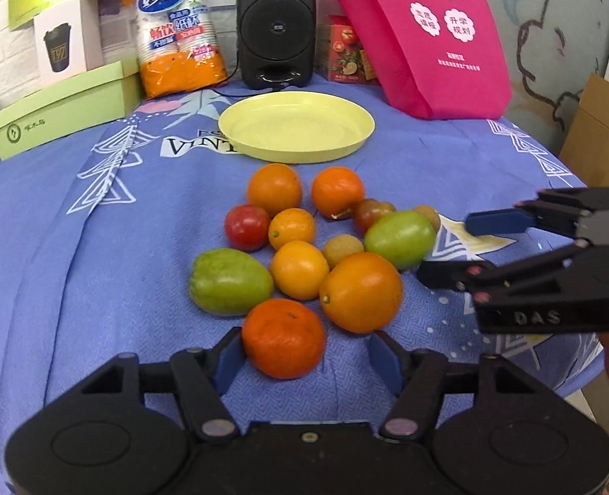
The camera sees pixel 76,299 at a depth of 16.8cm.
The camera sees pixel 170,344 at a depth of 15.4cm.
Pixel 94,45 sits 36.8cm from the camera.
